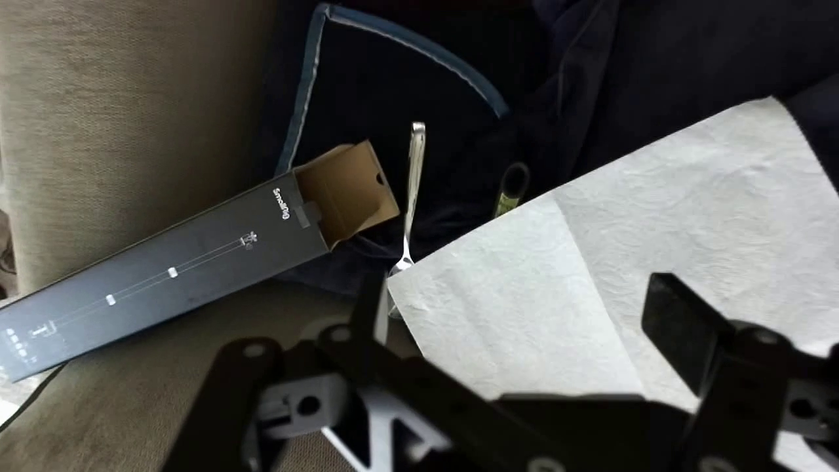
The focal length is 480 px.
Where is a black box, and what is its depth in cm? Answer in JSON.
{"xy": [278, 225], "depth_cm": 46.7}
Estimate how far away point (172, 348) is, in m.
0.56
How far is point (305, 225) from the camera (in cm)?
46.2
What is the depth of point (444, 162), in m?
0.50
